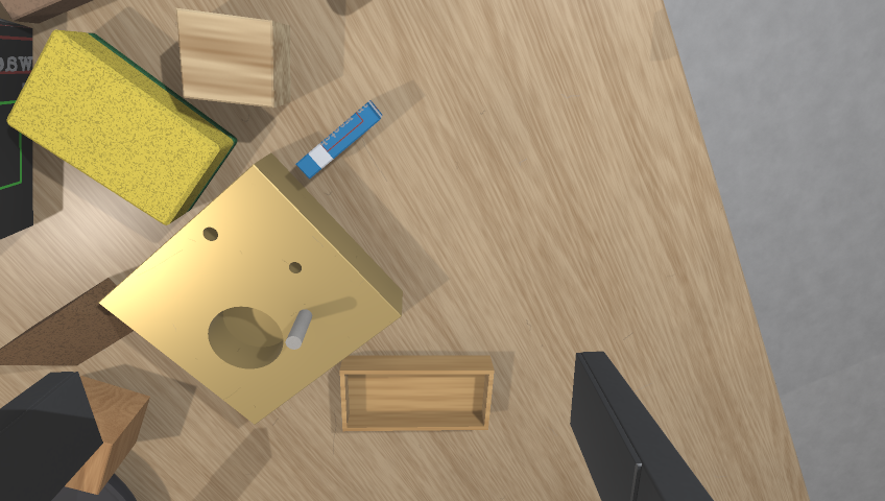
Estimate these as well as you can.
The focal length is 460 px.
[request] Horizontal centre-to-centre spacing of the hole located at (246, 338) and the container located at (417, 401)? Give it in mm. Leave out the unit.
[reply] 124
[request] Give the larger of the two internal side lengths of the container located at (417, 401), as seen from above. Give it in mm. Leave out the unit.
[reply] 101
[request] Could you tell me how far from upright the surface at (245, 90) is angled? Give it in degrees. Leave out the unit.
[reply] 90
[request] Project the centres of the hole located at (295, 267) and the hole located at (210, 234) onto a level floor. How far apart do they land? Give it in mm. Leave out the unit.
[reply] 49
